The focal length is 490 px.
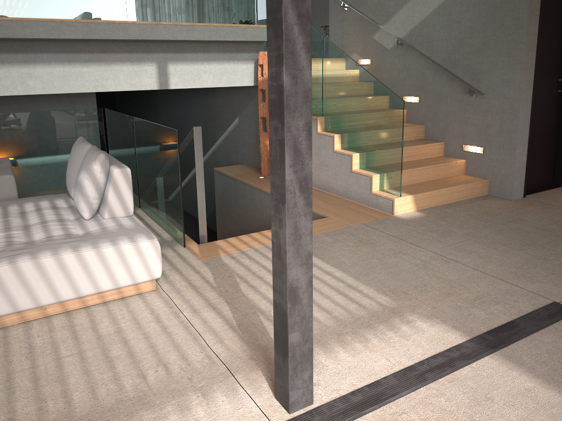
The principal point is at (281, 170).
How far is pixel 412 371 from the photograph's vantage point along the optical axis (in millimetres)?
2330

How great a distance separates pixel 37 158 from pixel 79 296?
3.48 metres

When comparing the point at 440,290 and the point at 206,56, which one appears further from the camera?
the point at 206,56

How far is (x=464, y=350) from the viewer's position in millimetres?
2491

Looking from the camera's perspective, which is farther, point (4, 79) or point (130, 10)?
point (130, 10)

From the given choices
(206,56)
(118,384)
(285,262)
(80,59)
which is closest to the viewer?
(285,262)

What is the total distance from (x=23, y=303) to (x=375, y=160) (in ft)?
11.3

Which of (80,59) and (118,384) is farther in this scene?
(80,59)

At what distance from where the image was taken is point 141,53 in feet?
18.8

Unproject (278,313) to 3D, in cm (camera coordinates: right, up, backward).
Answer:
(-1, -60, -203)

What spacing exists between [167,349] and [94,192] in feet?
4.66

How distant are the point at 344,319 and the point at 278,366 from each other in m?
0.82

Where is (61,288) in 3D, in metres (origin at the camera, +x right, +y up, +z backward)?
(-1.30, -0.70, -2.86)

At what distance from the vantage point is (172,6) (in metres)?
5.75

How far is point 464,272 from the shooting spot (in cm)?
343

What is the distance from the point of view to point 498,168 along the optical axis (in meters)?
5.29

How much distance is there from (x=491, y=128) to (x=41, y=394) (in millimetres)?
4828

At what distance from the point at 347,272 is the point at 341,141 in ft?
7.48

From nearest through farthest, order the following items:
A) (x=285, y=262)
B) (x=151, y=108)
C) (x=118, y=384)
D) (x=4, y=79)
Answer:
(x=285, y=262), (x=118, y=384), (x=4, y=79), (x=151, y=108)

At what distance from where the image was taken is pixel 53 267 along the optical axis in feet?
9.26

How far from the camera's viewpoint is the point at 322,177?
18.8ft

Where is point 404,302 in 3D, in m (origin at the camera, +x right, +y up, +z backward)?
(0.77, -0.83, -3.01)

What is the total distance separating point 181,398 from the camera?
218 cm
